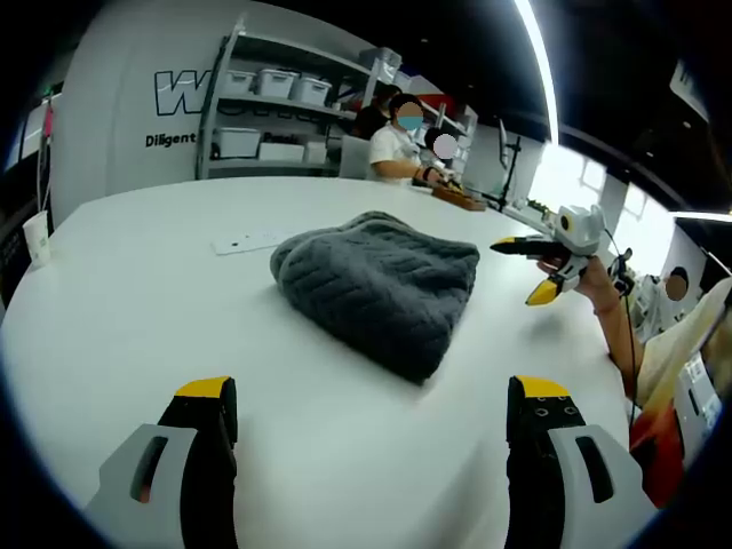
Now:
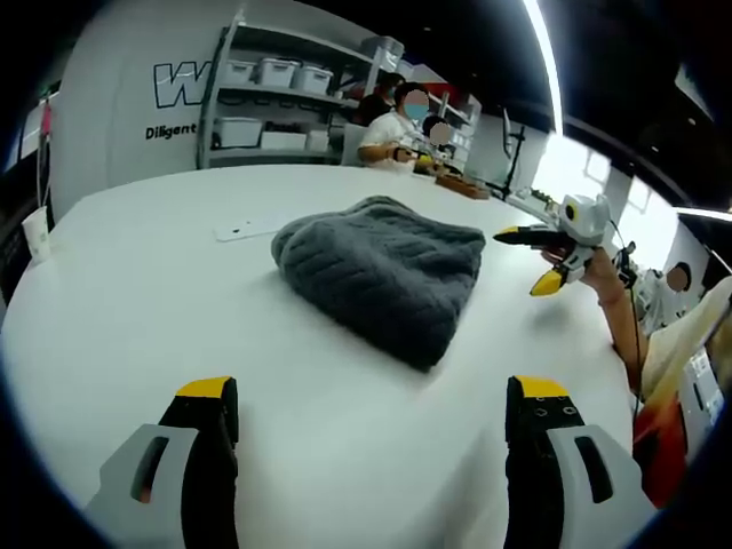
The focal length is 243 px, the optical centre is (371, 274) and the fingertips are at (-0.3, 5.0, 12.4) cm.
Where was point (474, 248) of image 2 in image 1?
[469, 263]
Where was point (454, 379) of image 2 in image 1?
[449, 389]
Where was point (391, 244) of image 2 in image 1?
[387, 260]
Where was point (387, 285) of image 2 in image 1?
[382, 301]
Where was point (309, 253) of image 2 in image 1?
[306, 270]
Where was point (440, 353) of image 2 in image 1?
[434, 367]
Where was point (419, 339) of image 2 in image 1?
[413, 353]
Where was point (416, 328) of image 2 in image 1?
[411, 343]
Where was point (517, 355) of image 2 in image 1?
[512, 364]
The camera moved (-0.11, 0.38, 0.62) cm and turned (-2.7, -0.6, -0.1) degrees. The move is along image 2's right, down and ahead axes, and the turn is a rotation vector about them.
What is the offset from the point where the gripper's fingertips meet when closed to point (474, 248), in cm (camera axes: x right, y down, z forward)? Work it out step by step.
In image 1: (469, 263)
Lens distortion: small
With the camera's turn undone = (469, 263) rotated by (2.7, 0.6, 0.1) degrees = (472, 252)
Disparity in y = 252 - 248 = 4 px, too small to triangulate
Depth ~ 24.8 cm
Right of the camera ~ 11.4 cm
Down from the camera ~ -2.8 cm
From the fingertips = (right, down, depth) - fingertips = (11.4, -2.8, 24.8) - (-0.3, 5.0, 12.4) = (11.7, -7.8, 12.4) cm
Would the fingertips close on that exact spot? no
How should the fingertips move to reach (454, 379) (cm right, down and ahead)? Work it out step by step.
In image 1: (449, 389)
Lens distortion: too large to triangulate
Depth ~ 17.7 cm
Right of the camera ~ 6.8 cm
Down from the camera ~ 8.5 cm
From the fingertips = (right, down, depth) - fingertips = (6.8, 8.5, 17.7) - (-0.3, 5.0, 12.4) = (7.1, 3.5, 5.3) cm
Would the fingertips close on that exact spot? no
